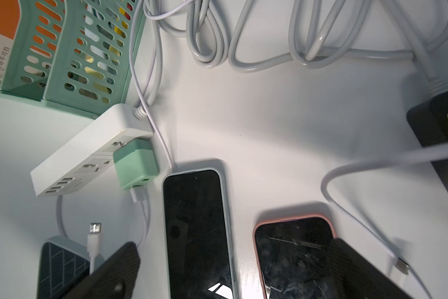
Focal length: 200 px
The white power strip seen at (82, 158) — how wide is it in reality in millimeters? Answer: 57 mm.
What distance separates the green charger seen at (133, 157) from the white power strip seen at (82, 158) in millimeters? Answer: 59 mm.
